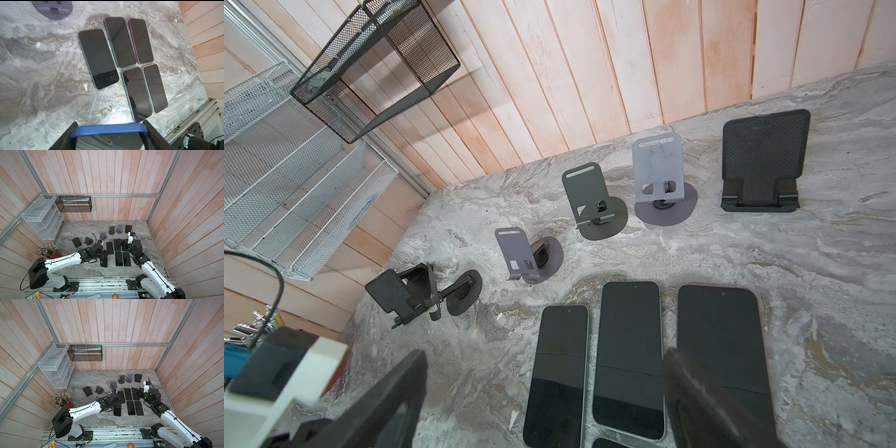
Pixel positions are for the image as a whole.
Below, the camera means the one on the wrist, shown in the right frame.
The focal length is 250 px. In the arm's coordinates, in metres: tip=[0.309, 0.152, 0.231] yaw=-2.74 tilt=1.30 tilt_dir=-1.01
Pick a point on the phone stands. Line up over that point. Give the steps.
Phone stands: pixel (588, 195)
Going straight down, the gripper lands at: (663, 443)
Error right in the image ≈ -0.009 m
Error up in the image ≈ 0.255 m
Image right, in the arm's axes = (cos(yaw), sin(yaw)) = (cos(-2.74), sin(-2.74)) = (-0.920, -0.391)
Image up, in the arm's axes = (-sin(yaw), cos(yaw)) = (0.391, -0.920)
Move = error right · image right + error up · image up = -0.009 · (-0.920, -0.391) + 0.255 · (0.391, -0.920) = (0.108, -0.231) m
New position = tip + move = (0.309, 0.152) + (0.108, -0.231) = (0.417, -0.079) m
Length of the move = √(0.108² + (-0.231)²) = 0.255 m
Lined up to begin with (within 0.02 m)? 0.255 ≥ 0.02, so no
